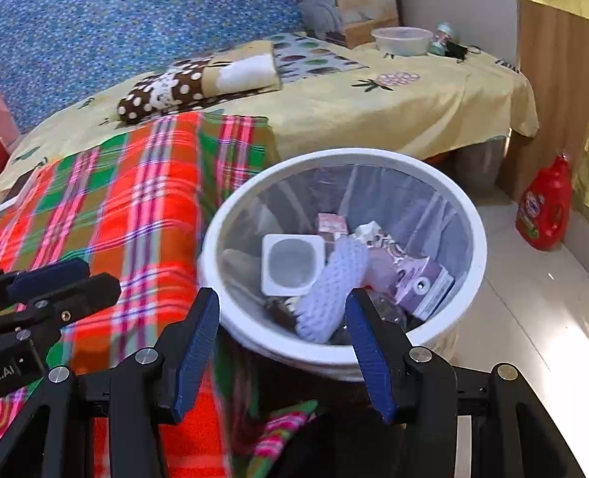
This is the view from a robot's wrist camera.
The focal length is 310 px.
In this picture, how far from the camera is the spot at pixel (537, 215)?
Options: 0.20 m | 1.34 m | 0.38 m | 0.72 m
0.72 m
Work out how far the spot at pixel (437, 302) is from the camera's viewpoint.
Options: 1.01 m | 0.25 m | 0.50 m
0.25 m
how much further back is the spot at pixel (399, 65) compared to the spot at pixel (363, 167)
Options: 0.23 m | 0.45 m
0.45 m
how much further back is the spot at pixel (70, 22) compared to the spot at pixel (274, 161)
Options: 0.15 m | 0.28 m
0.28 m
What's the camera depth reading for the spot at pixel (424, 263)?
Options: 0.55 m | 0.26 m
0.26 m
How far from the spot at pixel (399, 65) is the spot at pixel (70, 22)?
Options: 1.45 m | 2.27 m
1.45 m
